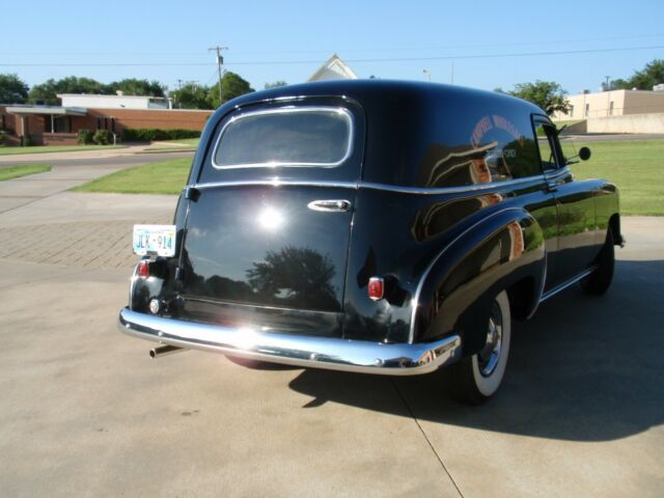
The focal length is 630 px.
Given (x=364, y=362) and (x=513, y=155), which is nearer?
(x=364, y=362)

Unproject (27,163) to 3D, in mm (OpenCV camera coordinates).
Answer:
(-14096, -3962, 29188)

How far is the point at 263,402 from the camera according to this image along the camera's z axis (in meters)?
3.74

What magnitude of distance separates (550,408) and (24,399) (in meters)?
3.09

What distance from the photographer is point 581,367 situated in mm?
4152

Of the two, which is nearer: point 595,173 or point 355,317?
point 355,317

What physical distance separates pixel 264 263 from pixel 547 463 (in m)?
1.72

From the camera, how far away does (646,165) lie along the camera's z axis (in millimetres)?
18312

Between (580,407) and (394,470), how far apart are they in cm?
127

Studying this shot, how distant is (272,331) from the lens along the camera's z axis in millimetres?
3283

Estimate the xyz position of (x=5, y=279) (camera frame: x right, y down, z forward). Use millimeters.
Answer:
(-3576, 335, 6910)

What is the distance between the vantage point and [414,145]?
132 inches

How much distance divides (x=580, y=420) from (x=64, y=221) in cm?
1010

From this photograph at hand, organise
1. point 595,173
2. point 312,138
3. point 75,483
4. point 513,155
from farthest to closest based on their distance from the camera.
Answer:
point 595,173 > point 513,155 > point 312,138 > point 75,483

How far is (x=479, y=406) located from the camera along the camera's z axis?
358cm

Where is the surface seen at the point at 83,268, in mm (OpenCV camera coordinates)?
(-2934, 227, 7445)

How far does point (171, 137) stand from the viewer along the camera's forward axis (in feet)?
185

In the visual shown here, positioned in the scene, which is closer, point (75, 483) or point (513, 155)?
point (75, 483)

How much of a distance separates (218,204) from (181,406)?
3.93ft

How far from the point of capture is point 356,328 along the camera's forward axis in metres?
3.09

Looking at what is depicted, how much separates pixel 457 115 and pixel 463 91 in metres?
0.28

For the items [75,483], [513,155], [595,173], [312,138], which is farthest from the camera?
[595,173]

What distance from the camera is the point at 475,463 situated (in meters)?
2.97
